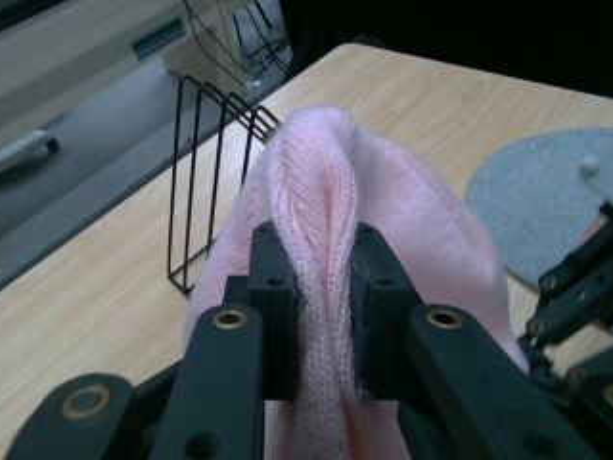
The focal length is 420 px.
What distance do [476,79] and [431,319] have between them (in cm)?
57.9

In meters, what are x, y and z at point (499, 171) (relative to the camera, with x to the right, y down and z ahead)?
(0.198, -0.061, 0.448)

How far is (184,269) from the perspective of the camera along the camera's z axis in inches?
15.75

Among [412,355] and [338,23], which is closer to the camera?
[412,355]

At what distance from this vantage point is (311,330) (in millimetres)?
88

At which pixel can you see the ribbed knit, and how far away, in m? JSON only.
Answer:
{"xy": [334, 183], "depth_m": 0.102}

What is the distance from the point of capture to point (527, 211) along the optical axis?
16.08 inches

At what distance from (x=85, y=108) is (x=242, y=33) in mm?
866

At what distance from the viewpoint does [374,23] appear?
1551 mm

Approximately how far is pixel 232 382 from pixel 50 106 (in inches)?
57.46

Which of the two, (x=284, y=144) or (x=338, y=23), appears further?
(x=338, y=23)

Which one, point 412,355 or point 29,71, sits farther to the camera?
point 29,71

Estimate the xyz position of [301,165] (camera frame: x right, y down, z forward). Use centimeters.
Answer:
(-0.1, -1.6, 10.6)

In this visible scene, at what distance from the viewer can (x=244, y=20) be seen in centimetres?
212.1

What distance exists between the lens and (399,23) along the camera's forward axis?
4.861ft

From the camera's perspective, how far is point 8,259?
1.285m

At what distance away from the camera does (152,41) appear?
1.372m

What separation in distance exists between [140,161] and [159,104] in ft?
1.343
